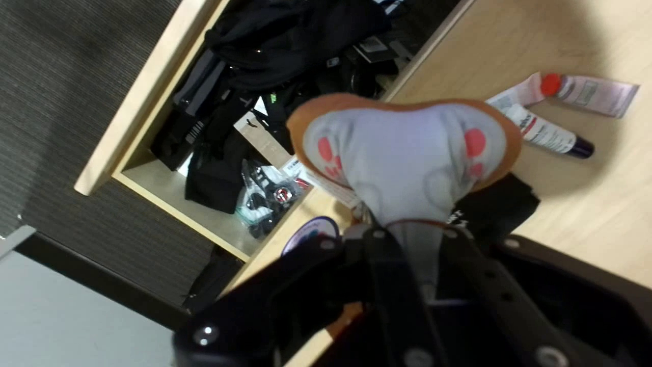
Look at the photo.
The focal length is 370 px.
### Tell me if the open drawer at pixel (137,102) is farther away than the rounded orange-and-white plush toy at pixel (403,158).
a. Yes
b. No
a

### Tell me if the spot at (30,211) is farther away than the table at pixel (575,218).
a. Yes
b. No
a

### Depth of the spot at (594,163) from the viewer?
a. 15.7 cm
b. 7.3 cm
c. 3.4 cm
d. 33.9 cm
d

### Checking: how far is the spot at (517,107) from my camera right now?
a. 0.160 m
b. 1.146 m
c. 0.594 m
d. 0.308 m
d

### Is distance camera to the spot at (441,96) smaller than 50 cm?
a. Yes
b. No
a

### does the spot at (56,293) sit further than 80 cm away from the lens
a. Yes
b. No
a

